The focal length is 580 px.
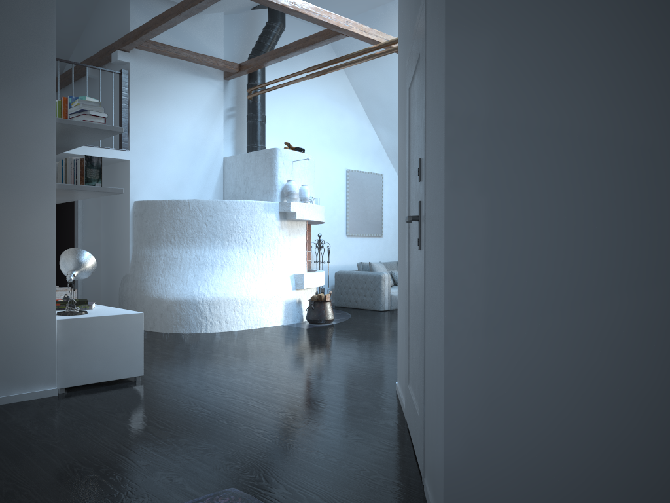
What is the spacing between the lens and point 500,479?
1724 millimetres

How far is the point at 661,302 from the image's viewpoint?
1408 mm

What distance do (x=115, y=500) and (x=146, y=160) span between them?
234 inches

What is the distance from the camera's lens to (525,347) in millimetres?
1664

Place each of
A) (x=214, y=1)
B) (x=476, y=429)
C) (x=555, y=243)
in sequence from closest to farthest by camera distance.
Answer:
(x=555, y=243) → (x=476, y=429) → (x=214, y=1)

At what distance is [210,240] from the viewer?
23.5ft

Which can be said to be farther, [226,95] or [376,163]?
[376,163]

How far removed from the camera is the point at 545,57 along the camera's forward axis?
5.32 ft

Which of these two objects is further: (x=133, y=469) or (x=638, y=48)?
(x=133, y=469)

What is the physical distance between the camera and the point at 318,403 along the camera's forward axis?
146 inches

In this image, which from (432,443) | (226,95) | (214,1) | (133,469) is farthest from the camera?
(226,95)

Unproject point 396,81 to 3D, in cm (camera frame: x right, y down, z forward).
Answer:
(104, -288, 985)

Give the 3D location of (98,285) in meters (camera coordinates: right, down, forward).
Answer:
(-3.28, 0.47, 8.05)

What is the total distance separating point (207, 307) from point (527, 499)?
5524 millimetres

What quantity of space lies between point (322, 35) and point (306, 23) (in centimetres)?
299

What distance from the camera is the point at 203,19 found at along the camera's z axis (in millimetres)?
8156

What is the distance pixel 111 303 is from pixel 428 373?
6.48m

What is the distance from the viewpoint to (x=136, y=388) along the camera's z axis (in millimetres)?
4105

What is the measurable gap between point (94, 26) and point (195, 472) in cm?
757

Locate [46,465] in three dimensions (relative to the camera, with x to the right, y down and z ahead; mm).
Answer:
(-1311, 972, 2633)

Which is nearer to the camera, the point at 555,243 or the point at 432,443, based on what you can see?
the point at 555,243

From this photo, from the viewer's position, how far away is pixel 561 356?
159cm

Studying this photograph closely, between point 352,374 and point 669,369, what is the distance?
331cm
